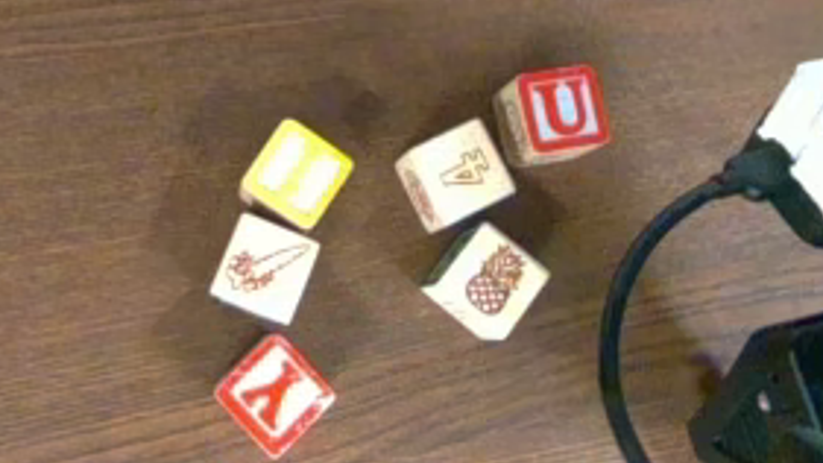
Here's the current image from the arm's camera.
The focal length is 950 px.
<question>need width of the yellow-faced cube
Measure in cm.</question>
<answer>2.9</answer>
<question>distance from camera to the yellow-faced cube in cm?</question>
<answer>33.8</answer>
